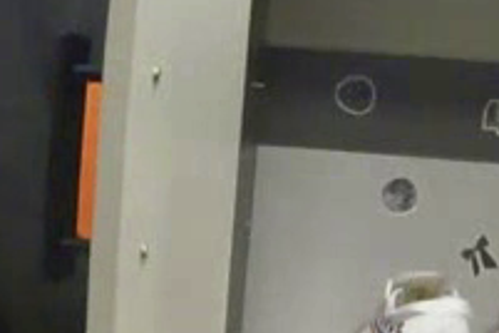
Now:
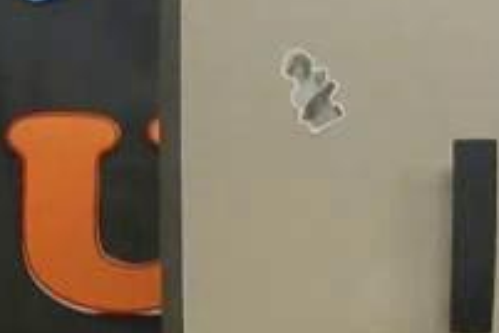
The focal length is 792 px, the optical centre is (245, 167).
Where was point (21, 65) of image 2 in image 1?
[74, 19]
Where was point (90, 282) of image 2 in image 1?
hidden
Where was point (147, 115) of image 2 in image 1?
hidden
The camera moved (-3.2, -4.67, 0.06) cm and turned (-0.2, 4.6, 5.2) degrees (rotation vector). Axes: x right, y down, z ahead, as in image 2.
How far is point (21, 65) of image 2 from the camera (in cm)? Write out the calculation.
In image 1: (74, 19)
Lens distortion: too large to triangulate
Depth by eye ≈ 106.2 cm
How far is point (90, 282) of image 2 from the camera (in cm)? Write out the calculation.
In image 1: hidden, so can't triangulate
Depth by eye ≈ 105.6 cm
